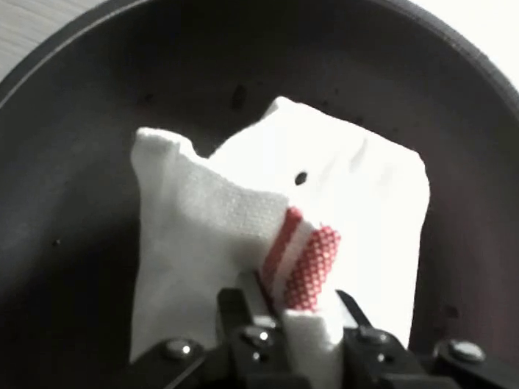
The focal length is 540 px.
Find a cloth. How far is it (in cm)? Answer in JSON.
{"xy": [293, 212], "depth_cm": 15.4}
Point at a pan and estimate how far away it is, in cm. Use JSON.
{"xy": [176, 60], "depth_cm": 26.1}
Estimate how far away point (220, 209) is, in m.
0.167
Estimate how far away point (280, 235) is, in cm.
15.7
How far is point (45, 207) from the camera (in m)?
0.258
